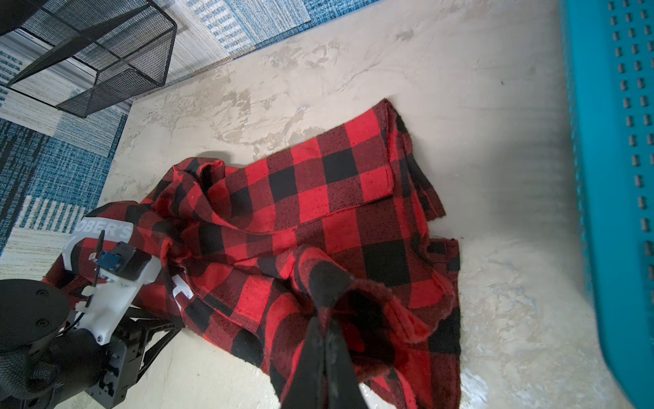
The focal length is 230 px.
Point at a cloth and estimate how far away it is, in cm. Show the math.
Position in the image: (289, 239)
Edges: (186, 324), (457, 242)
Apparent size = √((457 − 186)² + (324 − 242)²) = 283 px
True size ≈ 31.6 cm
Depth = focal length × true size / apparent size = 230 × 31.6 / 283 = 25.7 cm
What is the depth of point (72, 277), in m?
0.295
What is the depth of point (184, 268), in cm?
29.4
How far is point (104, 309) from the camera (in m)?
0.242
